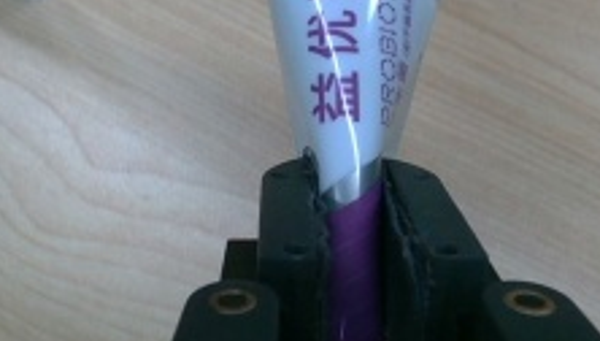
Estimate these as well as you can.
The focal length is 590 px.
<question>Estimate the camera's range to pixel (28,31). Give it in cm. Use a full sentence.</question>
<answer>From where the picture was taken, pixel (28,31) is about 20.0 cm away.</answer>
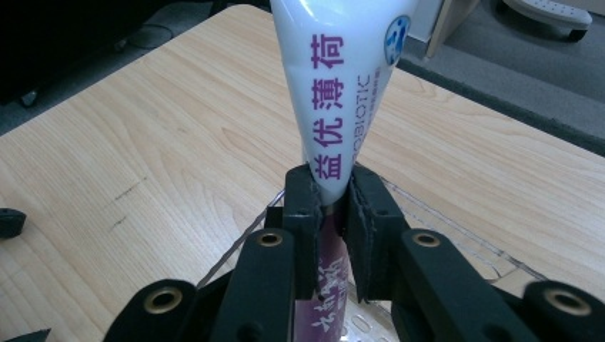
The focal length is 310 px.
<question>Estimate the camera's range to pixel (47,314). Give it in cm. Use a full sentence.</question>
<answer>From where the picture was taken, pixel (47,314) is about 20.5 cm away.</answer>
